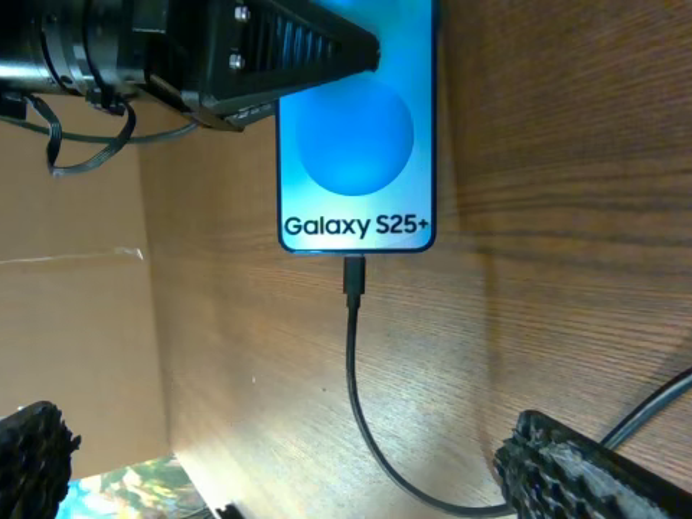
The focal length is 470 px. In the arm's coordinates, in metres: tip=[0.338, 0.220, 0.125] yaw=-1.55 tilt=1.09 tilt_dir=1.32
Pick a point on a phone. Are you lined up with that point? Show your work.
Phone: pixel (358, 123)
Where the gripper would land if lowered vertically: (640, 325)
Gap right in the picture ~ -0.112 m
Gap up in the picture ~ 0.072 m
Picture right, in the arm's axes = (cos(yaw), sin(yaw)) = (cos(-1.55), sin(-1.55)) = (0.021, -1.000)
Picture up, in the arm's axes = (-sin(yaw), cos(yaw)) = (1.000, 0.021)
Move = gap right * picture right + gap up * picture up = -0.112 * (0.021, -1.000) + 0.072 * (1.000, 0.021) = (0.070, 0.114) m
Target = tip + move = (0.338, 0.220) + (0.070, 0.114) = (0.408, 0.334) m
Distance to move = sqrt(0.070**2 + 0.114**2) = 0.134 m
Lined up (within 0.02 m)? 0.134 >= 0.02, so no
